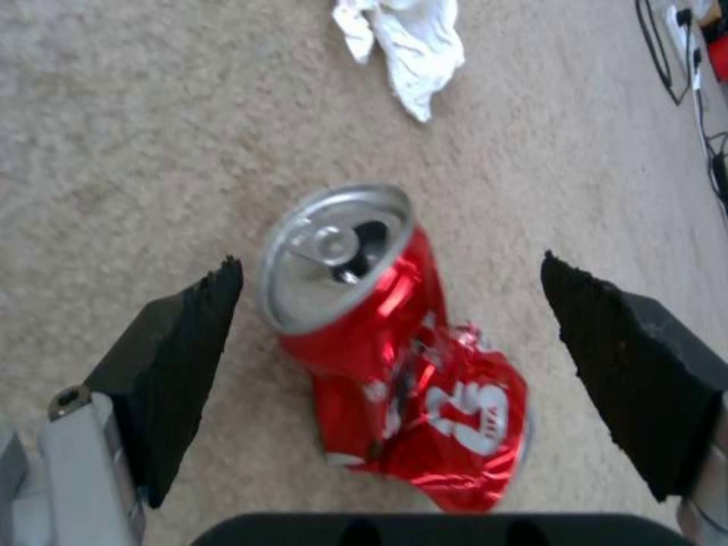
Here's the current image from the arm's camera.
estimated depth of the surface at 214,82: 15.0 centimeters.
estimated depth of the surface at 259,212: 15.2 centimeters.
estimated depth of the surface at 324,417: 14.3 centimeters.
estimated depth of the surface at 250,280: 14.4 centimeters.
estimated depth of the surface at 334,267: 11.8 centimeters.
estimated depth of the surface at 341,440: 14.2 centimeters.
